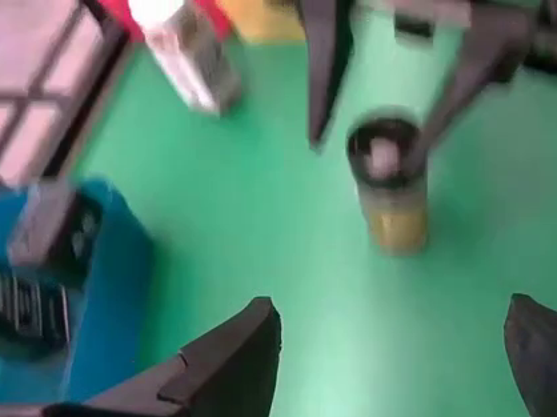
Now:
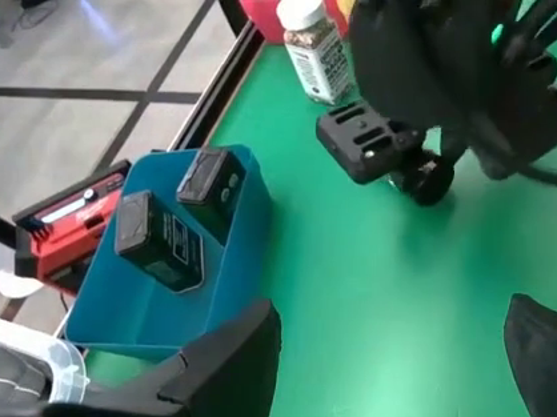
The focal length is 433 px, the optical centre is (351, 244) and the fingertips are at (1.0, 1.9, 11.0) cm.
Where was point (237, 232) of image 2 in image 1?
[101, 285]
